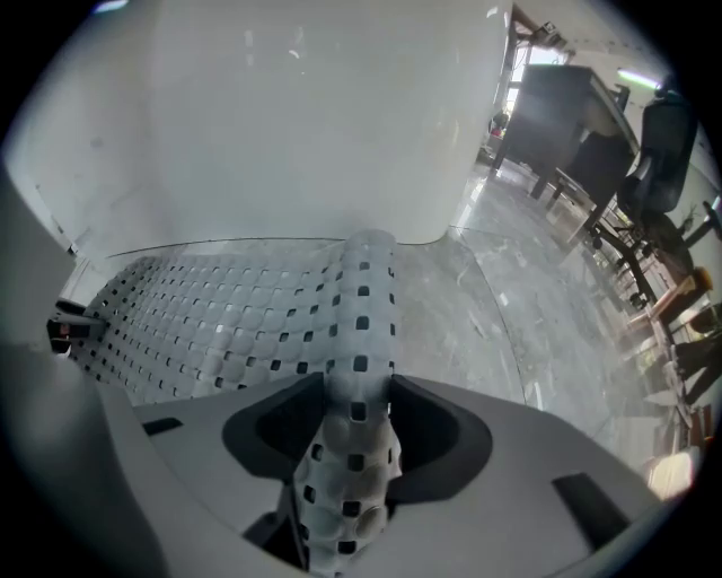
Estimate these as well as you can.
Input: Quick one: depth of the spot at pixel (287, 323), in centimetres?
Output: I'd estimate 13.4 cm.
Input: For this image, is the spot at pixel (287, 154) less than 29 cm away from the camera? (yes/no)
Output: Yes.
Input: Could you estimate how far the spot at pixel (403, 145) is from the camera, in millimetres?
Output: Estimated at 137 mm.
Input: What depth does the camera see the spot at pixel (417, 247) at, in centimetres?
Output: It's about 23.3 cm away.
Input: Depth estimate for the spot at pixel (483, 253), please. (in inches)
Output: Roughly 9.4 in.
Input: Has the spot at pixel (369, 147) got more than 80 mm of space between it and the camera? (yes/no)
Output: Yes.
